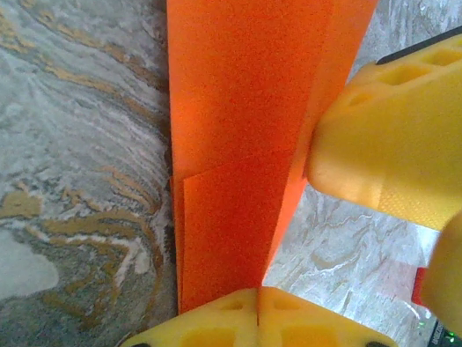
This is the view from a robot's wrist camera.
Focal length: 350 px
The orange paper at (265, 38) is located 0.068 m from the end effector's fingertips.
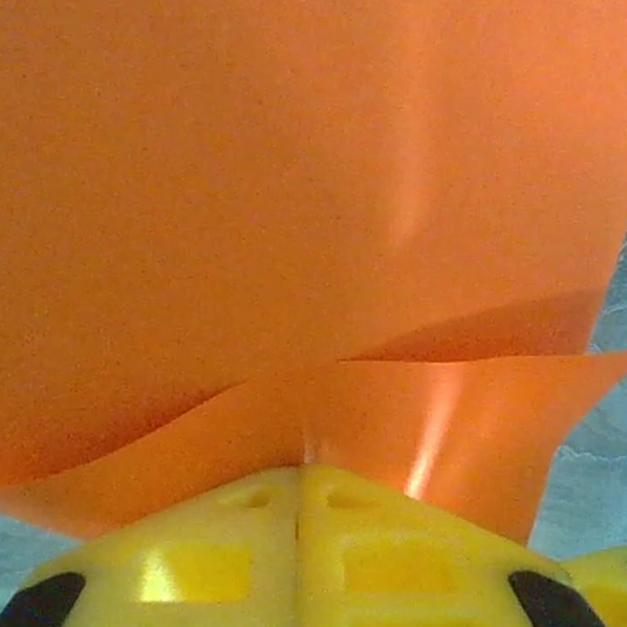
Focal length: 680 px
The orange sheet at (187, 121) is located 0.057 m from the end effector's fingertips.
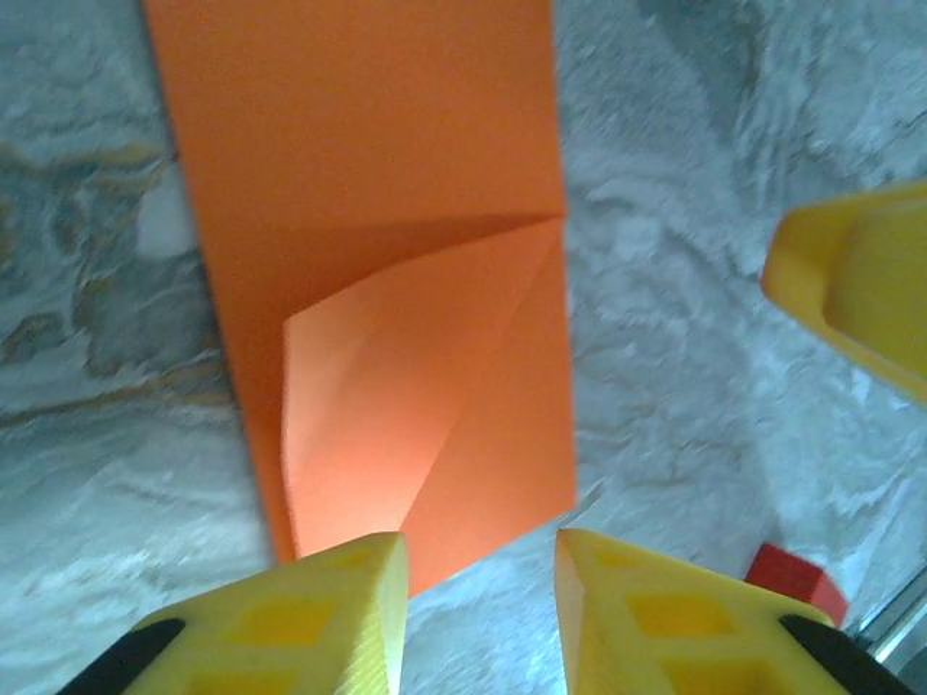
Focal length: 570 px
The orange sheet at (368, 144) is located 0.090 m from the end effector's fingertips.
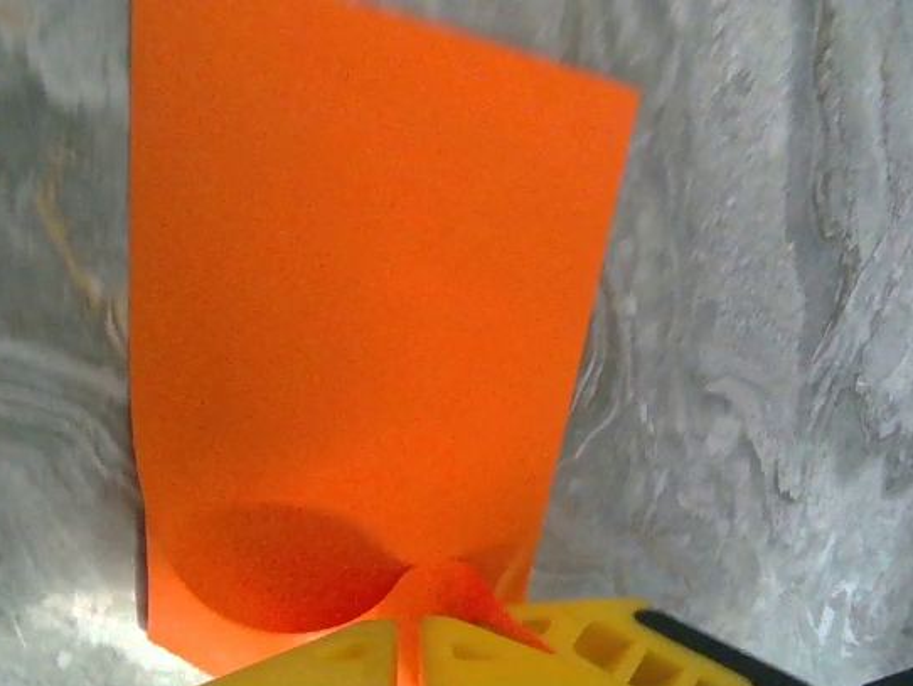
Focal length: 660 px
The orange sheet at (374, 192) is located 0.072 m from the end effector's fingertips.
